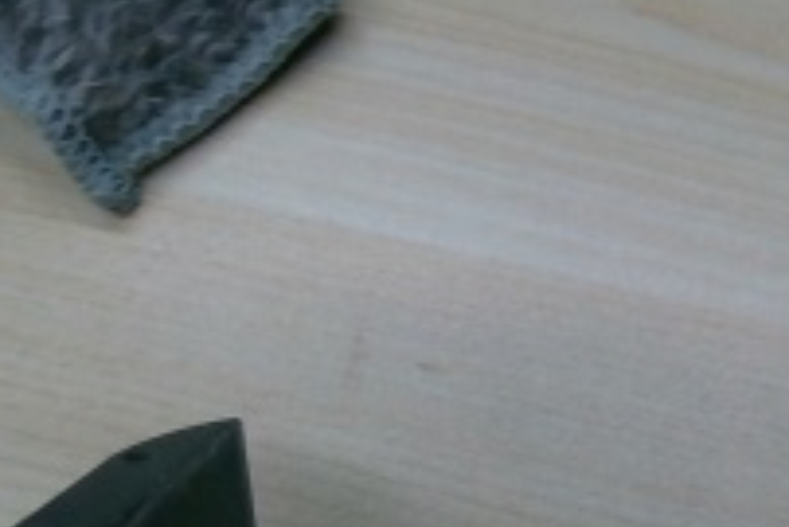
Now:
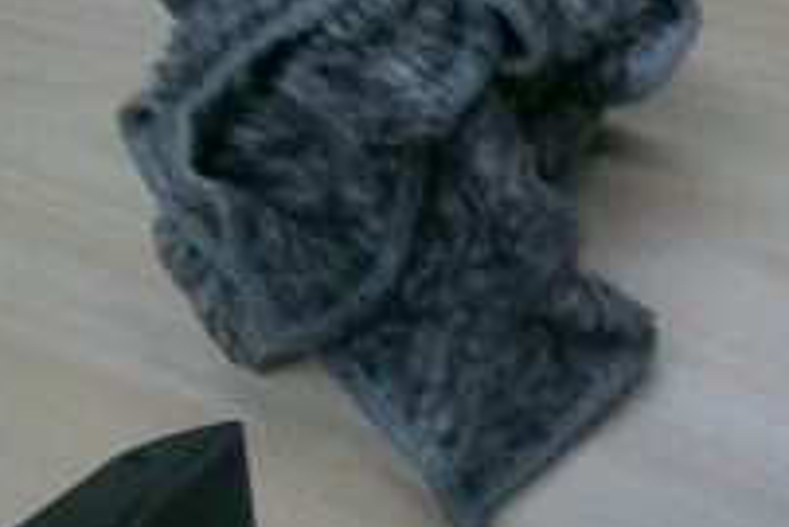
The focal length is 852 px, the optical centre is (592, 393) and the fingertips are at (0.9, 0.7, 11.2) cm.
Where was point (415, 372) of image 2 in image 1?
[31, 16]
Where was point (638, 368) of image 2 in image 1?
[320, 12]
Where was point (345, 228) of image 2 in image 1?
out of view
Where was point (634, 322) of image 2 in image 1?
out of view
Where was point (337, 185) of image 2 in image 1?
out of view
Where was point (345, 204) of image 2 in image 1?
out of view
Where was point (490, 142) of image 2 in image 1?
out of view
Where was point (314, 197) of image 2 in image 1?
out of view
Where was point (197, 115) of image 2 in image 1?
out of view
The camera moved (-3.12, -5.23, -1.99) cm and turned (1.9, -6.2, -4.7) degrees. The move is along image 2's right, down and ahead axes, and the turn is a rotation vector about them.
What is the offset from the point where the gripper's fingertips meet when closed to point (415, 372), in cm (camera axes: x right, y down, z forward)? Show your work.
Match in image 1: (31, 16)
Lens distortion: small
With the camera's turn undone = (31, 16) rotated by (-1.9, 6.2, 4.7) degrees = (190, 33)
Parallax in y = 33 - 372 = -339 px
Pixels from centre = 33 - 393 = -360 px
Depth = (focal length · move down - pixels from centre · move ahead) / parallax = (852 · (-5.23) - (-360) · (-1.99)) / (-339) = (-4455.96 - 716.4) / (-339) = -5172.36 / (-339) = 15.3 cm
Right of the camera = (x - centre x) · depth / focal length = (415 - 592) · 15.3 / 852 = -3.2 cm
Down from the camera = (y - centre y) · depth / focal length = (372 - 393) · 15.3 / 852 = -0.4 cm
From the fingertips = (right, down, depth) - fingertips = (-3.2, -0.4, 15.3) - (0.9, 0.7, 11.2) = (-4.1, -1.1, 4.1) cm
Between the fingers? no
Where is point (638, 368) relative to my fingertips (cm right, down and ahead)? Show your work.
Match in image 1: (320, 12)
Lens distortion: small
With the camera's turn undone = (320, 12) rotated by (-1.9, 6.2, 4.7) degrees = (451, 38)
Parallax in y = 38 - 368 = -330 px
Pixels from centre = 38 - 393 = -355 px
Depth = (focal length · move down - pixels from centre · move ahead) / parallax = (852 · (-5.23) - (-355) · (-1.99)) / (-330) = (-4455.96 - 706.45) / (-330) = -5162.41 / (-330) = 15.6 cm
Right of the camera = (x - centre x) · depth / focal length = (638 - 592) · 15.6 / 852 = 0.8 cm
Down from the camera = (y - centre y) · depth / focal length = (368 - 393) · 15.6 / 852 = -0.5 cm
From the fingertips = (right, down, depth) - fingertips = (0.8, -0.5, 15.6) - (0.9, 0.7, 11.2) = (-0.1, -1.2, 4.4) cm
Between the fingers? no
